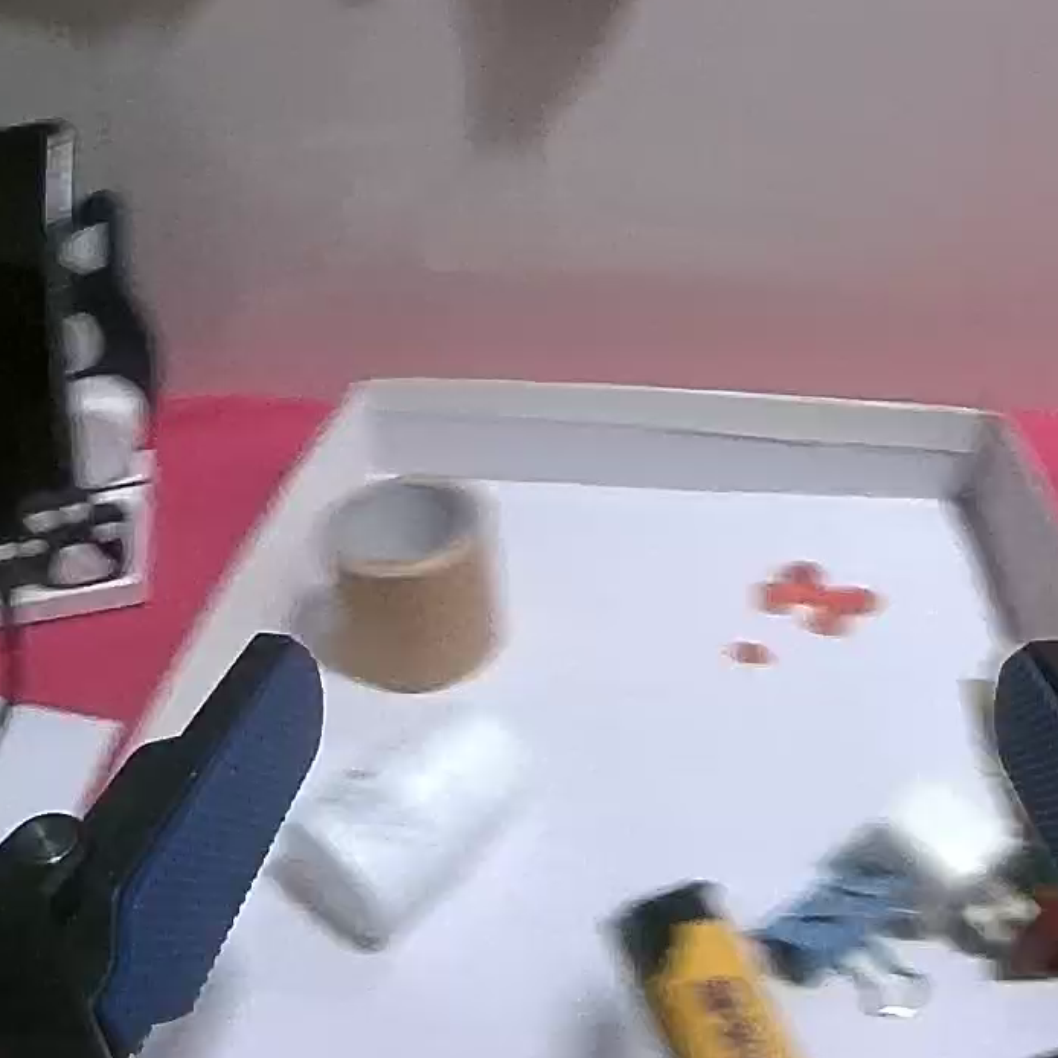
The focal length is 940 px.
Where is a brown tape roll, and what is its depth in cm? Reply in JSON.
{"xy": [410, 545], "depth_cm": 28.0}
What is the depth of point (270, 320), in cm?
40.3
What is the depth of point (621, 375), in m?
0.42
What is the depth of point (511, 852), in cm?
22.7
